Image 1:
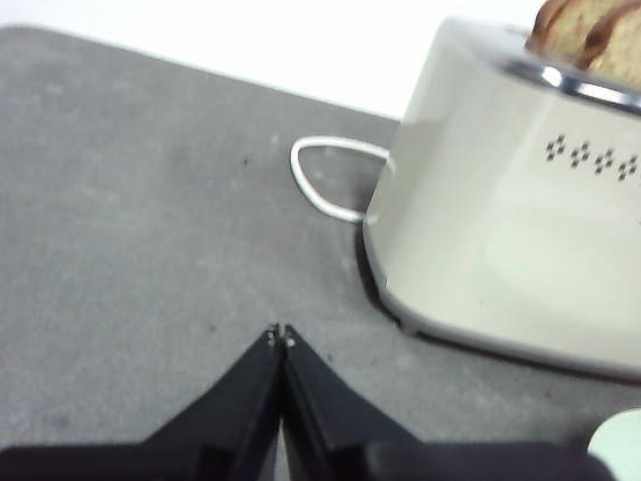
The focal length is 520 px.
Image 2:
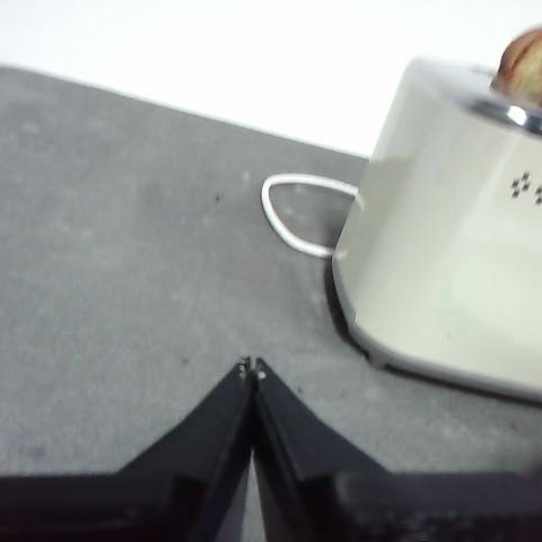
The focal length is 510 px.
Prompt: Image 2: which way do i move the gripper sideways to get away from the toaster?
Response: Left

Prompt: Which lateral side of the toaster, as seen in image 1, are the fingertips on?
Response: Left

